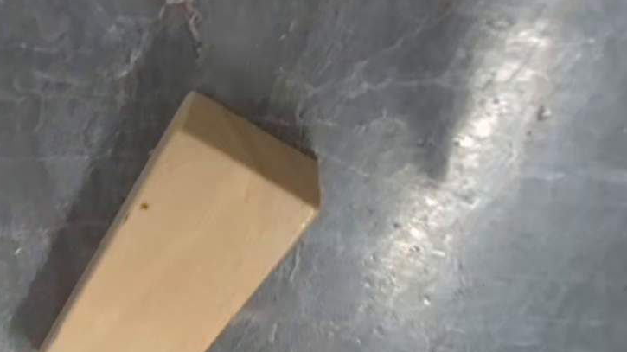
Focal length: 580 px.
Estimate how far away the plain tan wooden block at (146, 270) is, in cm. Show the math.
True size ~ 3.0 cm
Opposite edges: (102, 245), (229, 319)
Apparent size = sqrt((229 - 102)**2 + (319 - 245)**2) = 147 px
Depth = focal length * true size / apparent size = 580 * 3.0 / 147 = 11.8 cm
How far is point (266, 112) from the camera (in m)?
0.12
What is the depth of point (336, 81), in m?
0.11
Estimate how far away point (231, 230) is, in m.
0.11
